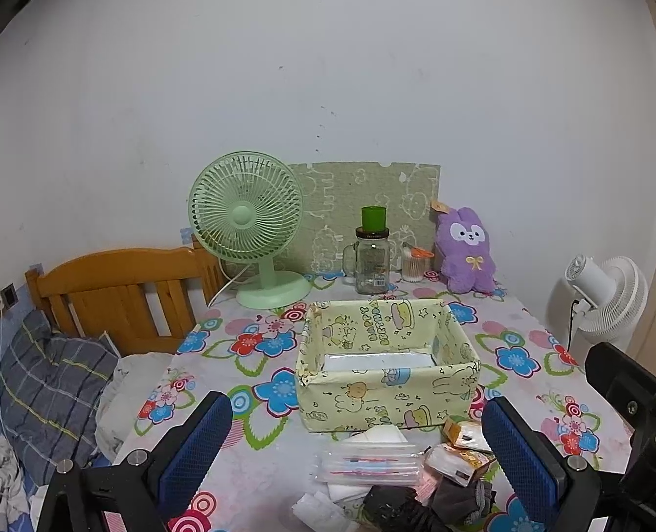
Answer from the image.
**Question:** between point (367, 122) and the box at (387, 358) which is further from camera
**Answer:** point (367, 122)

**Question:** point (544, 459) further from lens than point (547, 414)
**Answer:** nope

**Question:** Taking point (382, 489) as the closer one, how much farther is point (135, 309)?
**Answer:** approximately 60.2 centimetres

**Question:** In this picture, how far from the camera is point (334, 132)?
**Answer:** approximately 66.7 centimetres

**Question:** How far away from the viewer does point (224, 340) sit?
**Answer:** approximately 50.8 centimetres

